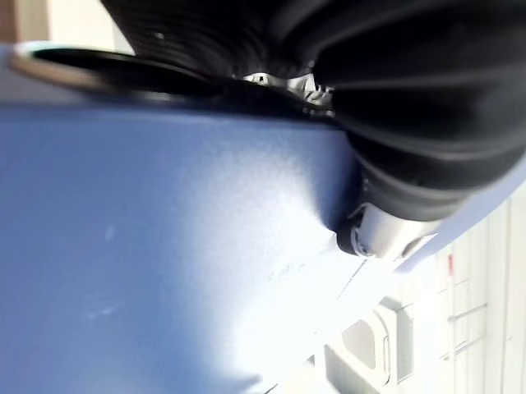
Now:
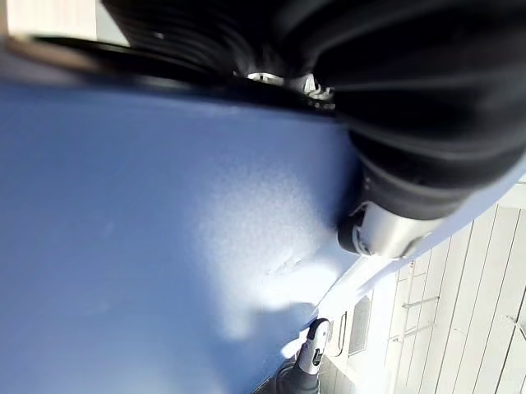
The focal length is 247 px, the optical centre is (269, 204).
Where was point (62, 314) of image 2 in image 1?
out of view
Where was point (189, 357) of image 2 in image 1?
out of view
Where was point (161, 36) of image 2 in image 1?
on the gripper
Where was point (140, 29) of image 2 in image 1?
on the gripper
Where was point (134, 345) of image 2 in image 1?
out of view
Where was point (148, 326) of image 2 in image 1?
out of view
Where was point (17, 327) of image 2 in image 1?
out of view
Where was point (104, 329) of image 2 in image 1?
out of view
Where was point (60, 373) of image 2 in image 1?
out of view
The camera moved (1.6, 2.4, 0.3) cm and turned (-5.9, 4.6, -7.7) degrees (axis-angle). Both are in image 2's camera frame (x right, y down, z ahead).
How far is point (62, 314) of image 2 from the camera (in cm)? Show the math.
Same point in image 1: out of view, so can't triangulate
Depth ≈ 7.4 cm
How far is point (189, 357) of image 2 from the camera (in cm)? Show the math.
Same point in image 1: out of view, so can't triangulate
Depth ≈ 12.0 cm
